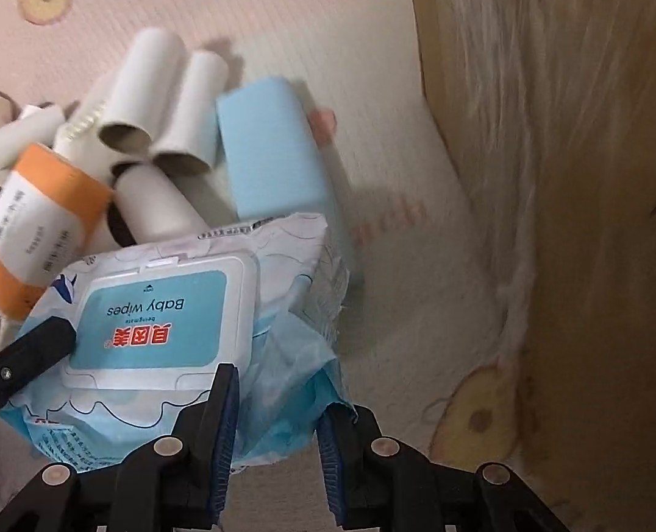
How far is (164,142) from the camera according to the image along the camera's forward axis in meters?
0.242

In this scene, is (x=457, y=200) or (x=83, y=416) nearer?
(x=83, y=416)

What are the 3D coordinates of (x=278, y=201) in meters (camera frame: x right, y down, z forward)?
(-0.029, -0.038, 0.218)

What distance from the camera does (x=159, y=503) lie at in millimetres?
54

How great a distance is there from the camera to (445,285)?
0.711 ft

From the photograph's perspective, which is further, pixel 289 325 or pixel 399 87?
pixel 399 87

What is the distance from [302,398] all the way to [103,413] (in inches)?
3.34

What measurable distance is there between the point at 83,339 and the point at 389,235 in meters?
0.182

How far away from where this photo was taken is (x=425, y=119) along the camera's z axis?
24.9 cm

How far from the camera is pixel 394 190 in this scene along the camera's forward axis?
0.782 ft

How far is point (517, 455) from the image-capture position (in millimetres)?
182

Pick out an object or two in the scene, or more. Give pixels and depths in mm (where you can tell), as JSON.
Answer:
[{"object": "cardboard box", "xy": [605, 232]}, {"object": "paper tubes", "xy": [154, 207], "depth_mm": 236}]

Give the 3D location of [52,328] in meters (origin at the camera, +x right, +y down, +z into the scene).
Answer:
(-0.127, 0.029, 0.139)

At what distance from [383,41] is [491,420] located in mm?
295

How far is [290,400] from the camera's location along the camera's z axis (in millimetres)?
109

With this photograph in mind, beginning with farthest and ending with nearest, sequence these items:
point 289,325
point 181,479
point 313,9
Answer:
point 313,9, point 289,325, point 181,479

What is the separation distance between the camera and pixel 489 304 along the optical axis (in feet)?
0.687

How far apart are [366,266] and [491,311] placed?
0.268 feet
